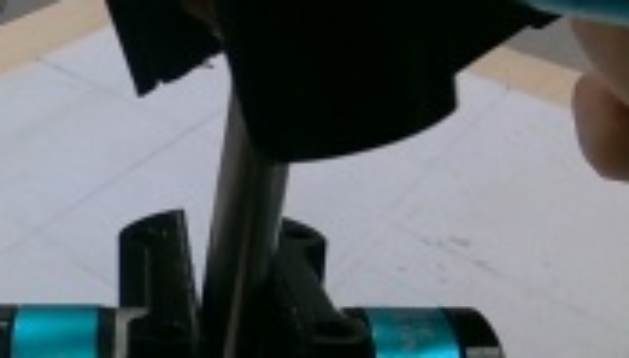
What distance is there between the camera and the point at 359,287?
0.383m

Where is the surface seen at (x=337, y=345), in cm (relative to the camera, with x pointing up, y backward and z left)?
(-1.6, -7.8, -0.2)

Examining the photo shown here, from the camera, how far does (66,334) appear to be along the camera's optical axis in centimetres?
8.0

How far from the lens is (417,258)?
408mm

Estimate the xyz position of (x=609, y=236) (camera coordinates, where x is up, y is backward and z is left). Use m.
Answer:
(-0.032, -0.454, -0.150)

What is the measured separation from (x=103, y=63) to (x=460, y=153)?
23.5 centimetres

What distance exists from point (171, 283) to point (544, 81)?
56.2cm

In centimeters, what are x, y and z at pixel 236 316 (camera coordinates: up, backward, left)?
(-1.5, -8.8, 0.9)

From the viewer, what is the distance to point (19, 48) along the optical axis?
55.9 centimetres

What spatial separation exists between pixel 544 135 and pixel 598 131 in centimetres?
37.8

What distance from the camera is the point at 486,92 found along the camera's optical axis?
0.571 meters

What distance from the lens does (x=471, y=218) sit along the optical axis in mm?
446

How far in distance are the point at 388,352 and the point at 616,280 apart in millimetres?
371

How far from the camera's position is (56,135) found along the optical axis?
1.447 ft

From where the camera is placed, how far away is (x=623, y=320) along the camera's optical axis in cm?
40.0

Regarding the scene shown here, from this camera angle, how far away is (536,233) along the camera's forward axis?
0.446m
